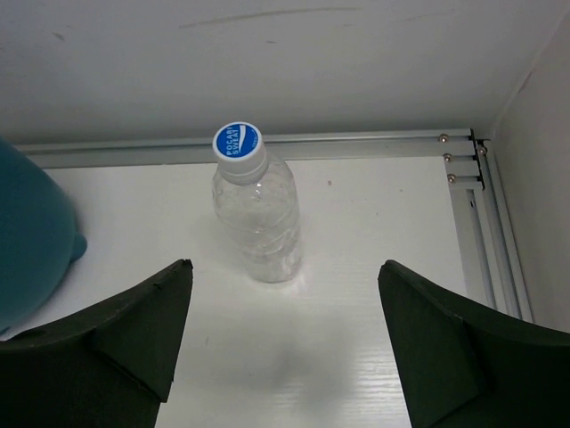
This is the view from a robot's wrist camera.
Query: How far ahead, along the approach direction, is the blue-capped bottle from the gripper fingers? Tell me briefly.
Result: Looks like 78 mm.
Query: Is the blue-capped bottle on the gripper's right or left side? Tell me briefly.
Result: Looks like left.
